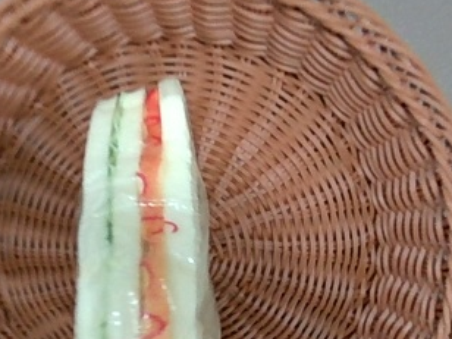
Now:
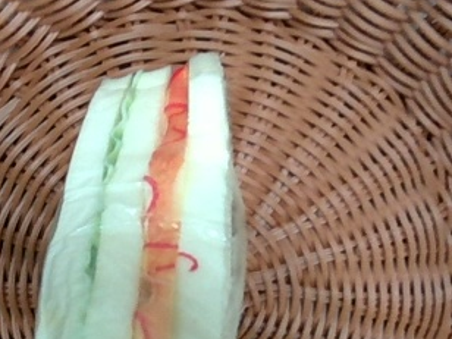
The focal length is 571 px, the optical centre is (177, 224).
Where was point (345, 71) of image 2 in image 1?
[276, 79]
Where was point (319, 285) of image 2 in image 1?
[264, 237]
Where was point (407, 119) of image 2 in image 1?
[324, 112]
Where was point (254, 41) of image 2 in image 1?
[207, 62]
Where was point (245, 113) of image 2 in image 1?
[203, 117]
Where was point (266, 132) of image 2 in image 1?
[219, 130]
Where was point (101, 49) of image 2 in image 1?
[97, 75]
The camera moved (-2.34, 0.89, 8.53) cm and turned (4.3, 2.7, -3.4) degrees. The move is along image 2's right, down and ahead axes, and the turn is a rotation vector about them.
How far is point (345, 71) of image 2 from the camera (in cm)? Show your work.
Same point in image 1: (276, 79)
Lens distortion: small
With the camera's turn undone = (276, 79) rotated by (-4.3, -2.7, 3.4) degrees = (254, 130)
Disparity in x = 254 - 345 = -91 px
Pixels from centre = 254 - 177 = 77 px
Depth = (focal length · move right - pixels from centre · move ahead) / disparity = (571 · (-2.34) - 77 · 8.53) / (-91) = (-1336.14 - 656.81) / (-91) = -1992.95 / (-91) = 21.9 cm
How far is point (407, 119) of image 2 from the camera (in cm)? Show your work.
Same point in image 1: (324, 112)
Lens distortion: small
With the camera's turn undone = (324, 112) rotated by (-4.3, -2.7, 3.4) degrees = (299, 165)
Disparity in x = 299 - 407 = -108 px
Pixels from centre = 299 - 177 = 122 px
Depth = (focal length · move right - pixels from centre · move ahead) / disparity = (571 · (-2.34) - 122 · 8.53) / (-108) = (-1336.14 - 1040.66) / (-108) = -2376.8 / (-108) = 22.0 cm
